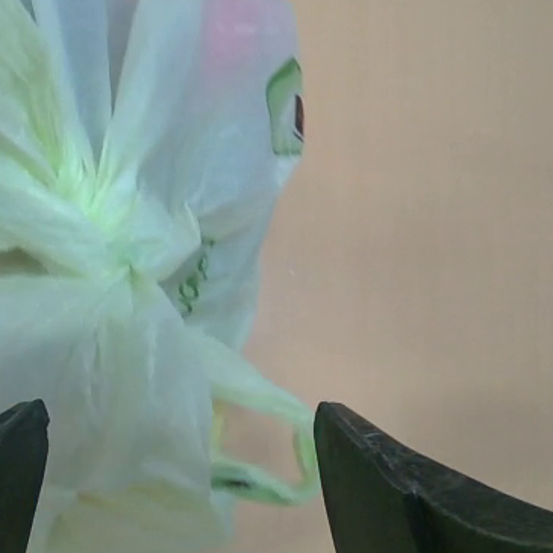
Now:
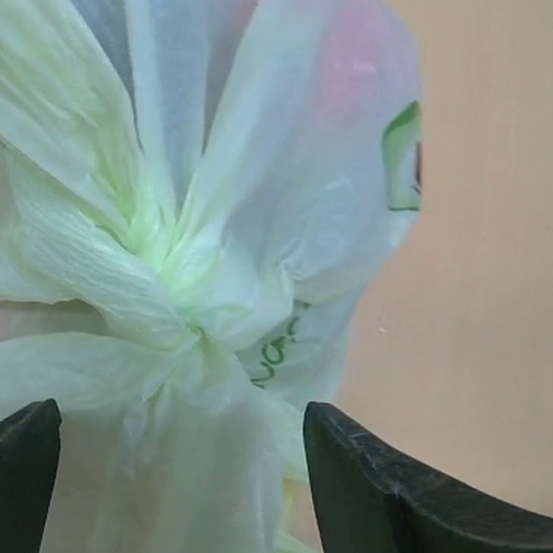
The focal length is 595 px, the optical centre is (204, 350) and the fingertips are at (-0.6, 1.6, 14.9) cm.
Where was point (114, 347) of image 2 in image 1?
[54, 286]
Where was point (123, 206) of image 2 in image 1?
[51, 158]
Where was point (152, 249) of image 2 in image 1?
[78, 195]
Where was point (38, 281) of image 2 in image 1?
out of view
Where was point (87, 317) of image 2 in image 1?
[24, 267]
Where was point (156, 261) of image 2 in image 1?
[83, 206]
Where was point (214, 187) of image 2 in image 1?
[126, 139]
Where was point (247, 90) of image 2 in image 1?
[146, 53]
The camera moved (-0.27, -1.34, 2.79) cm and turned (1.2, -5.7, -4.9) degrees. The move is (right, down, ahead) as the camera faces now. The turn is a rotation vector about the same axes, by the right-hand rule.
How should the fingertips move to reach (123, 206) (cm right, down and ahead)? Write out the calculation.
Match in image 1: (51, 158)
Lens distortion: too large to triangulate
Depth by eye ≈ 15.5 cm
Right of the camera = (x − centre x) × depth / focal length = (123 − 204) × 15.5 / 595 = -2.1 cm
Down from the camera = (y − centre y) × depth / focal length = (206 − 350) × 15.5 / 595 = -3.8 cm
Offset = (right, down, depth) − fingertips = (-2.1, -3.8, 15.5) − (-0.6, 1.6, 14.9) = (-1.5, -5.4, 0.6) cm
Would the fingertips close on that exact spot? no
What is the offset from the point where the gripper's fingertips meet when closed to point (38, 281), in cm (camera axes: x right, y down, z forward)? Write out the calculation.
Match in image 1: out of view, so can't triangulate
Depth by eye ≈ 16.3 cm
Right of the camera = (x − centre x) × depth / focal length = (38 − 204) × 16.3 / 595 = -4.5 cm
Down from the camera = (y − centre y) × depth / focal length = (281 − 350) × 16.3 / 595 = -1.9 cm
Offset = (right, down, depth) − fingertips = (-4.5, -1.9, 16.3) − (-0.6, 1.6, 14.9) = (-3.9, -3.5, 1.4) cm
Would the fingertips close on that exact spot? no
